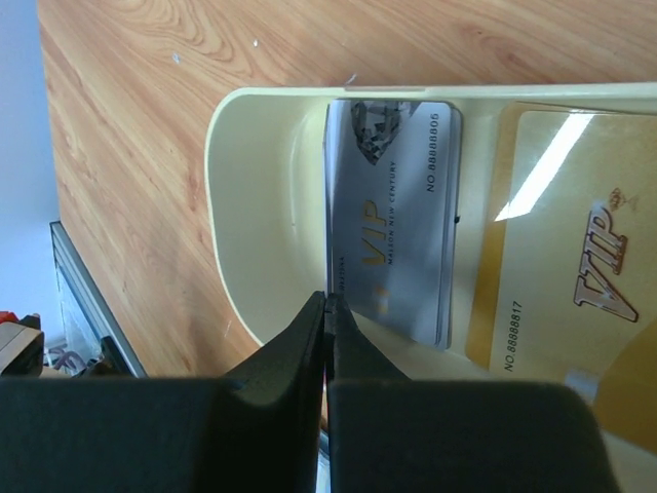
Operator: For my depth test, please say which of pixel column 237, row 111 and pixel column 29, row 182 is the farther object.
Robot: Pixel column 29, row 182.
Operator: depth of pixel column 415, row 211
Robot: Around 14.0 cm.
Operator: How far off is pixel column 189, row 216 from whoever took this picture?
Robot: Around 30.7 cm.
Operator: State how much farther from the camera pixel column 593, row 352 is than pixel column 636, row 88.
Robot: Around 2.7 cm.
